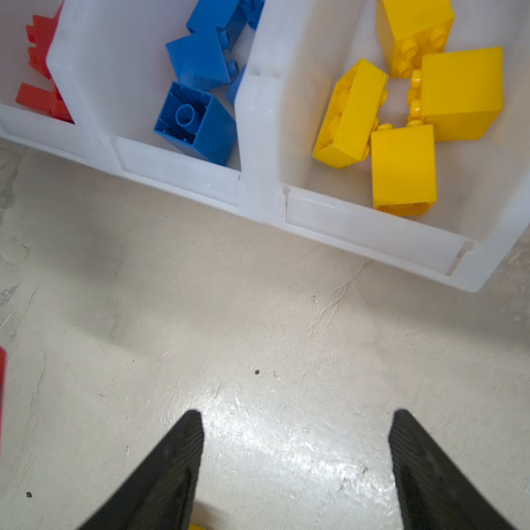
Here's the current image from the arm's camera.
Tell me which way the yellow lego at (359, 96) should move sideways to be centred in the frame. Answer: Left
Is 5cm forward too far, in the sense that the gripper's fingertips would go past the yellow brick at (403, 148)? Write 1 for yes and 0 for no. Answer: 0
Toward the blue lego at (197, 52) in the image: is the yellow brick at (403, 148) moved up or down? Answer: Up
